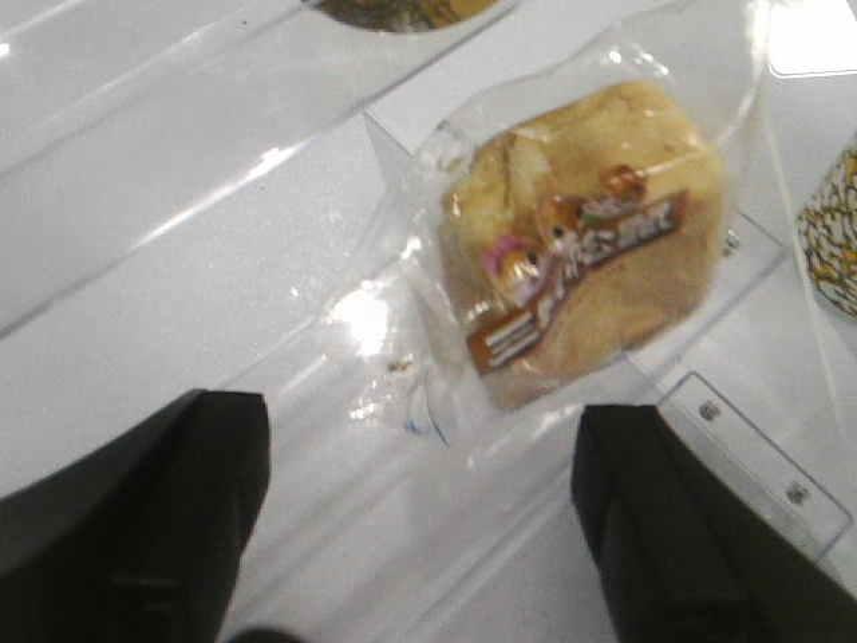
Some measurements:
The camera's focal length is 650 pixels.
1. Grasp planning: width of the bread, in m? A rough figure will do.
Just about 0.07m.
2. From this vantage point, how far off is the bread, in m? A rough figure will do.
The camera is 0.15m from the bread.
